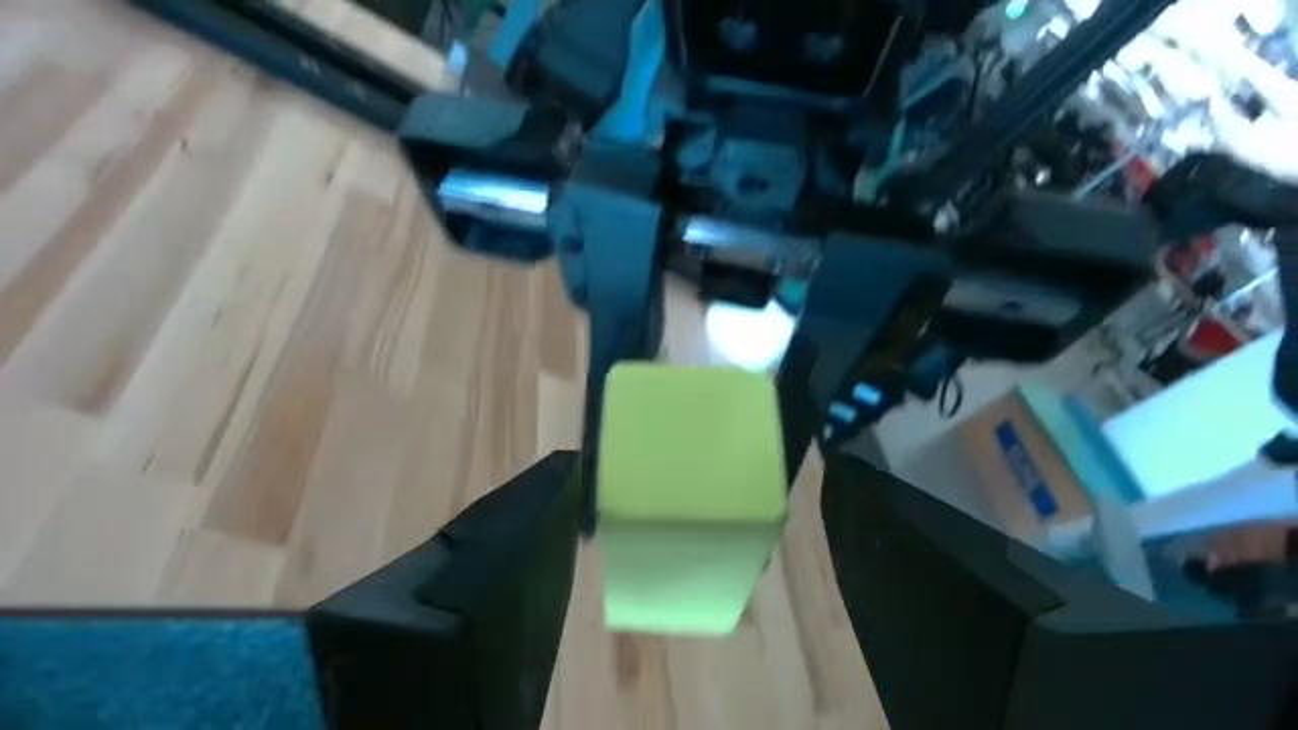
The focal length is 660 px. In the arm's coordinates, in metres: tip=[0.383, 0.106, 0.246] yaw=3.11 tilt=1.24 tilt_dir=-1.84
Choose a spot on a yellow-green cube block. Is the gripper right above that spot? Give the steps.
Yellow-green cube block: at (692, 485)
Where the gripper would land: (714, 485)
Offset right in the image ≈ -0.005 m
Offset up in the image ≈ -0.002 m
Image right, in the arm's axes = (cos(yaw), sin(yaw)) = (cos(3.11), sin(3.11)) = (-1.000, 0.032)
Image up, in the arm's axes = (-sin(yaw), cos(yaw)) = (-0.032, -1.000)
Move = offset right * image right + offset up * image up = -0.005 * (-1.000, 0.032) + (-0.002) * (-0.032, -1.000) = (0.005, 0.002) m
Goal = tip + move = (0.383, 0.106) + (0.005, 0.002) = (0.388, 0.108) m
Length of the move = sqrt(0.005^2 + 0.002^2) = 0.005 m
Lined up (within 0.02 m)? 0.005 < 0.02, so yes
